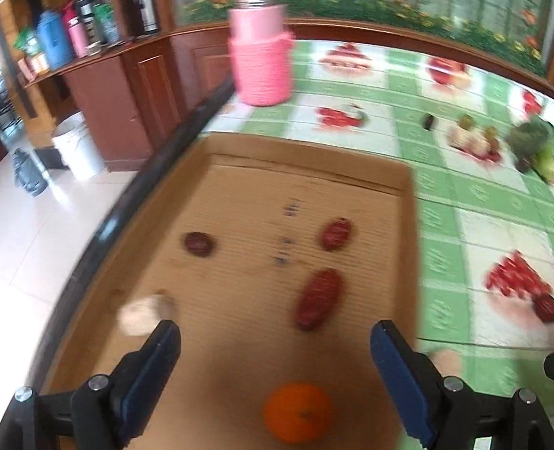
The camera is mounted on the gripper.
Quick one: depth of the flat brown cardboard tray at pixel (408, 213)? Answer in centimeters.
22.1 cm
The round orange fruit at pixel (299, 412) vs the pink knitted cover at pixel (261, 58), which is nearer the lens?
the round orange fruit
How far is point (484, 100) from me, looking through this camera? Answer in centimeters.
39.1 cm
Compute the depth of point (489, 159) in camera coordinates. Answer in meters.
0.304 m
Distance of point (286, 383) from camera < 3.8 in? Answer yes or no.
no
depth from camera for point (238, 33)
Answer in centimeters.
30.7 cm
